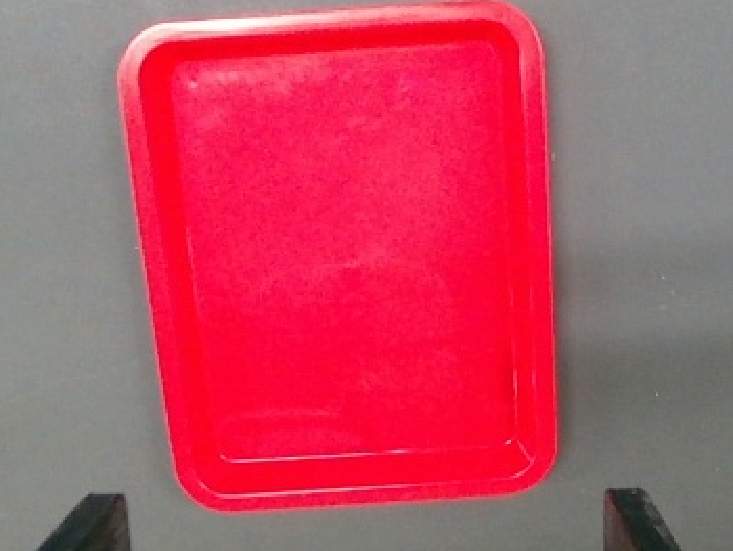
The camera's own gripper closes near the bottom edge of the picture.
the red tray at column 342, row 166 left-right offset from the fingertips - Left: 4.3 cm
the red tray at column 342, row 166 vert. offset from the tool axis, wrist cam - Up: 7.6 cm
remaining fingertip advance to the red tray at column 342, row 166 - 38.5 cm
